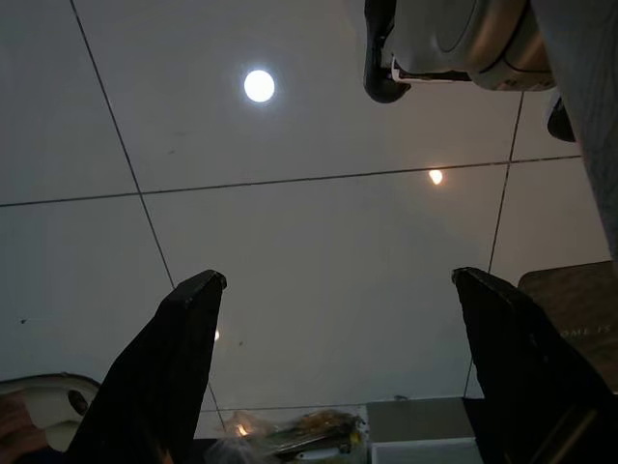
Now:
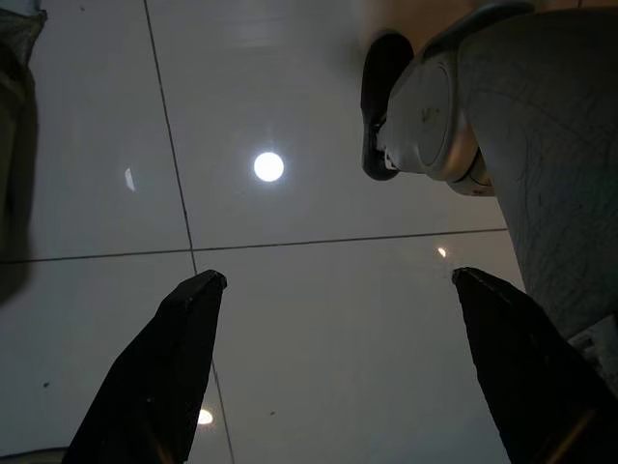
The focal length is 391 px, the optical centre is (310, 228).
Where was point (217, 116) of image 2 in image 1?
[144, 46]
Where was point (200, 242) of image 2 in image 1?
[148, 184]
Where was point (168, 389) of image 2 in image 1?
on the gripper
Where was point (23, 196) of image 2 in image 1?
out of view
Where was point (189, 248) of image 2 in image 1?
[137, 192]
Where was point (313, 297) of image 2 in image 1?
[269, 238]
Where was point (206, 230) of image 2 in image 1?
[151, 173]
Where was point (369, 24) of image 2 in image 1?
out of view
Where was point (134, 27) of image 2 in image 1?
out of view
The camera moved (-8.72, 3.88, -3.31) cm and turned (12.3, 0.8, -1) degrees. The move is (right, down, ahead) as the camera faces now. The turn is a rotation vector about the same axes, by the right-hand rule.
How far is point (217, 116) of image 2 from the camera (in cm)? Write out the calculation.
In image 1: (144, 46)
Lens distortion: small
Corrected for the turn = (144, 46) rotated by (-12.3, -0.8, 1) degrees = (152, 137)
Disparity in x = 152 - 217 = -65 px
Pixels from centre = 152 - 310 = -158 px
Depth = (focal length * move right - pixels from centre * move ahead) / disparity = (391 * (-8.72) - (-158) * (-3.31)) / (-65) = (-3409.52 - 522.98) / (-65) = -3932.5 / (-65) = 60.5 cm
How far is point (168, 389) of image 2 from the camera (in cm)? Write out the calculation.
In image 1: it moves with the camera, so can't triangulate
Estimated depth ≈ 7.2 cm
